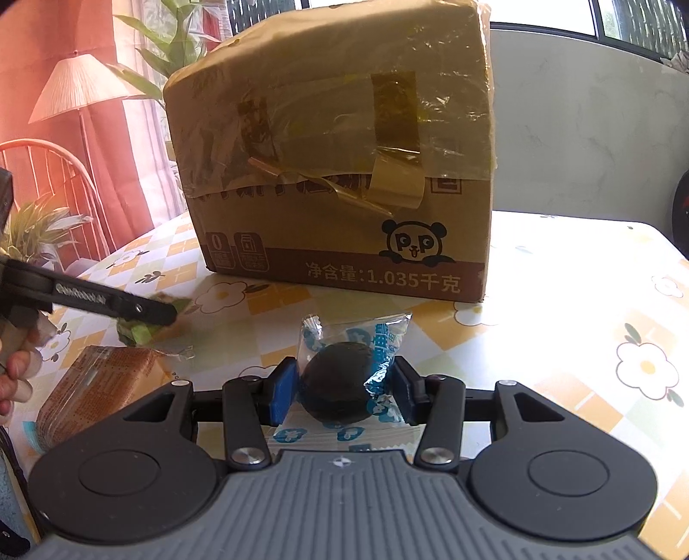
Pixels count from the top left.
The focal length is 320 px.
d(the surface at <471, 397>, the surface at <352, 67>) - 195 mm
which farther the surface at <533, 73> or the surface at <597, 371> - The surface at <533, 73>
closest to lens, the surface at <471, 397> or the surface at <390, 185> - The surface at <471, 397>
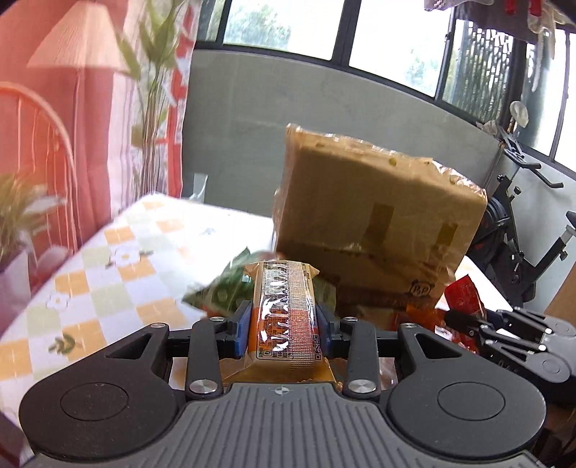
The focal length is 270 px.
d(the surface at <407, 251>, the surface at <271, 33>) - 1563 mm
which farther the surface at <271, 33> or the surface at <167, 99> - The surface at <271, 33>
closest to lens, the surface at <404, 37> or the surface at <477, 101> - The surface at <404, 37>
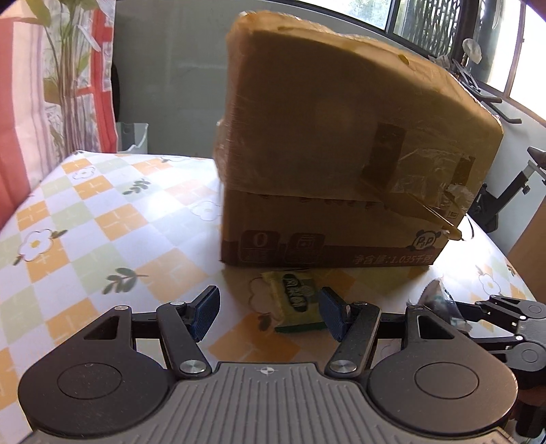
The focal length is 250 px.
d(the surface at <367, 28>, the surface at <330, 121>) - 1628 mm
which farther the surface at <86, 233> or the surface at <367, 28> - The surface at <367, 28>
closest to lens, the surface at <402, 155> or the surface at <153, 131> - The surface at <402, 155>
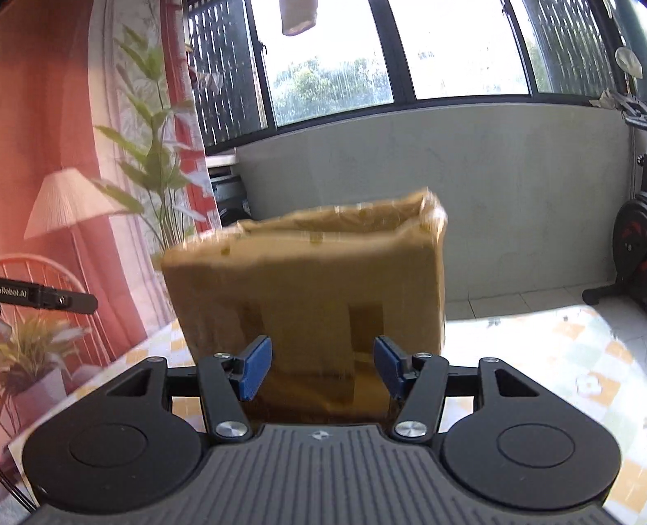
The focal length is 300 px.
d(the surface at <238, 262>, the surface at <400, 184>) - 1271 mm
which farther the surface at <406, 51> or the surface at <405, 295> - The surface at <406, 51>
closest to lens, the surface at <400, 184> or the surface at <238, 262> - The surface at <238, 262>
